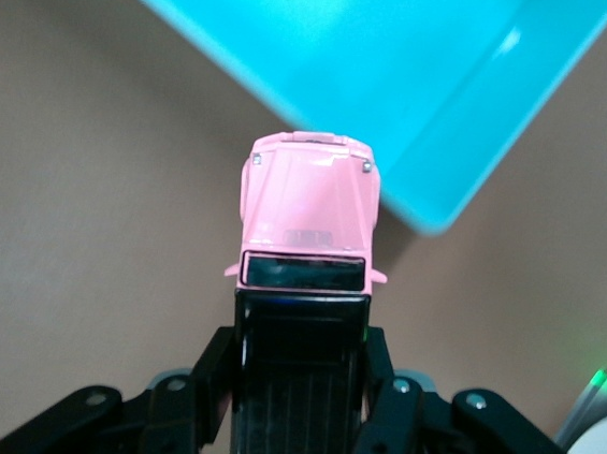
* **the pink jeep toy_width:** 4.8 cm
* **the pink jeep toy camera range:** 14.6 cm
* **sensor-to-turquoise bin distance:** 29.6 cm
